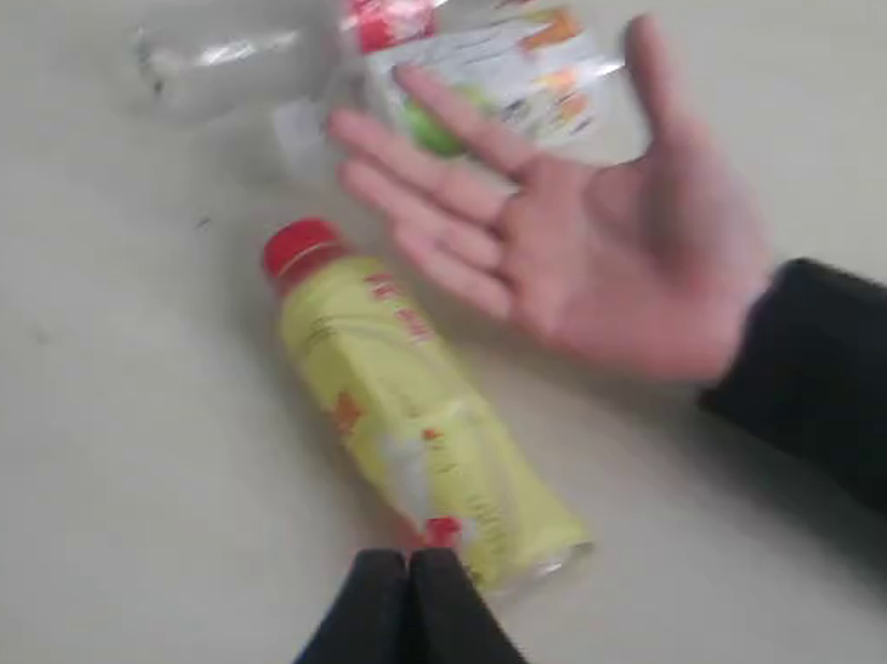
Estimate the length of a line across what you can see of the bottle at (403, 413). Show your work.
True size ≈ 5.8 cm
Opposite edges: (351, 453), (461, 369)
Size in pixels = √((461 − 351)² + (453 − 369)²) = 138 px
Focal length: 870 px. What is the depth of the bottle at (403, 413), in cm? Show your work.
Depth = focal length × true size / size in pixels = 870 × 5.8 / 138 = 36.6 cm
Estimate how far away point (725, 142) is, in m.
0.49
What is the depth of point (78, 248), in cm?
46.4
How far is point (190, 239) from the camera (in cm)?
46.5
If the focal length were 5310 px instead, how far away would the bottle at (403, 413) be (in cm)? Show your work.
Depth = focal length × true size / size in pixels = 5310 × 5.8 / 138 = 223.2 cm
